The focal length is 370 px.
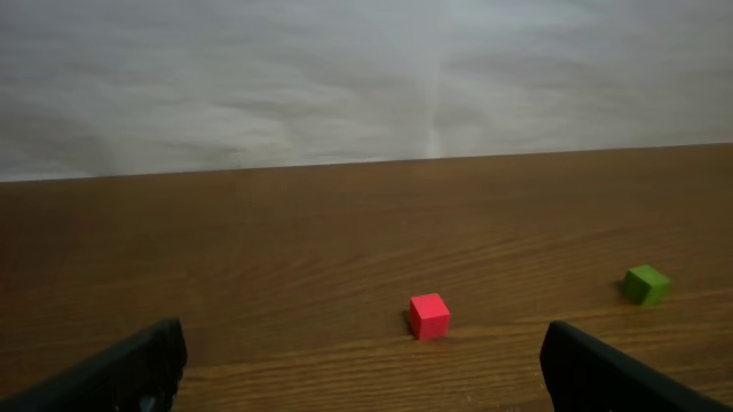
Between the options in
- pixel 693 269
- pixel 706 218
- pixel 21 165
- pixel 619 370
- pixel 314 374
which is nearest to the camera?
pixel 619 370

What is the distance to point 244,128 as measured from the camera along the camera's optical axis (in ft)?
1.968

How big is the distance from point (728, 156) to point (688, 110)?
0.121 m

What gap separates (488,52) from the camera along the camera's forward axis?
1.985 ft

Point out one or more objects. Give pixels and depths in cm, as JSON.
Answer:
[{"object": "green cube", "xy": [647, 284], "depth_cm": 35.2}, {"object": "red cube", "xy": [430, 317], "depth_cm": 30.8}, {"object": "pale wall", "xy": [367, 80], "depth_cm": 59.5}]

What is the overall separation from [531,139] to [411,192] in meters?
0.304

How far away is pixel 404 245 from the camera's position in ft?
1.454

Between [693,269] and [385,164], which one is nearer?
[693,269]

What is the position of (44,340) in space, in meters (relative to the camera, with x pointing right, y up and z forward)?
(-0.268, -0.114, 0.312)

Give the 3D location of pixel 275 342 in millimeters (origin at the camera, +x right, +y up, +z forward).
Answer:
(-72, -115, 314)

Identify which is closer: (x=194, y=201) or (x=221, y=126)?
(x=194, y=201)

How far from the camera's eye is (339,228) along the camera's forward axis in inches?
18.67

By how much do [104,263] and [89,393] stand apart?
1.335 feet

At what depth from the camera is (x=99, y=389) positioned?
71mm

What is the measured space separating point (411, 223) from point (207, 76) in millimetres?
373

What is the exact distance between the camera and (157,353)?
3.45 inches

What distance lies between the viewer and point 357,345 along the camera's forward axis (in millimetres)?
313

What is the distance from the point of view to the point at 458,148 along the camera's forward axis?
0.684m
